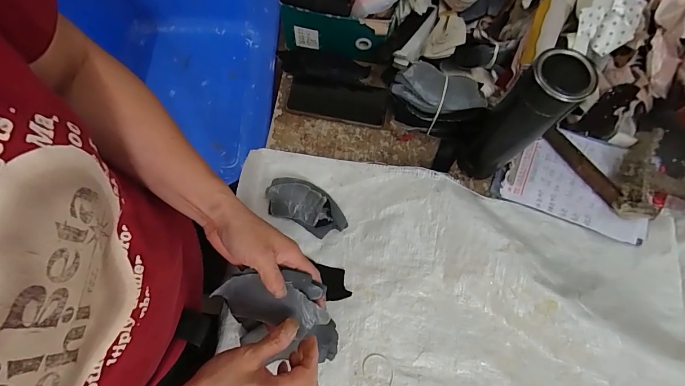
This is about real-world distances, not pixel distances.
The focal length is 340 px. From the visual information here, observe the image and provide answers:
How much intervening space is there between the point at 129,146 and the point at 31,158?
14.4cm

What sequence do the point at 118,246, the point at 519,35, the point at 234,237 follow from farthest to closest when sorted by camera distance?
the point at 519,35, the point at 234,237, the point at 118,246

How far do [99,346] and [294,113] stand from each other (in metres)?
0.424

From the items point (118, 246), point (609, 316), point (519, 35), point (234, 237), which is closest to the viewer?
point (118, 246)

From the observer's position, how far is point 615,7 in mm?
479

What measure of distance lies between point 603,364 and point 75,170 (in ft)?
1.994

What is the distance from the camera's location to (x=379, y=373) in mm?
450

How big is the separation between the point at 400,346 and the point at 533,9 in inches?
21.31

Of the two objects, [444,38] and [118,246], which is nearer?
[118,246]

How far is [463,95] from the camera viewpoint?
1.552ft

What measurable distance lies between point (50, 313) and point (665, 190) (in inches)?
27.86

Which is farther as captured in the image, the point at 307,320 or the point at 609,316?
the point at 609,316

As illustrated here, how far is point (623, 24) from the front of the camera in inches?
19.01

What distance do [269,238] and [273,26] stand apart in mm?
729

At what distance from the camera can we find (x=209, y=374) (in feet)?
0.921

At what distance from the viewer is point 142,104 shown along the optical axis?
0.299 meters

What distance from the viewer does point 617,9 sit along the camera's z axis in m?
0.480

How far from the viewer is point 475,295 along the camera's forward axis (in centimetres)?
47.8

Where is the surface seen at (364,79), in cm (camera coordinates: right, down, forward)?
(3.8, -19.4, 58.0)

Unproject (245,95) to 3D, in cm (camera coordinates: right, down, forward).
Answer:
(-24.6, -24.6, 85.8)

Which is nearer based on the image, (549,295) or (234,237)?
(234,237)

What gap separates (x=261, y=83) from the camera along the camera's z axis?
0.851 meters

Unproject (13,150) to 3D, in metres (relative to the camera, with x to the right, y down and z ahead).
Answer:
(-0.149, -0.019, 0.154)
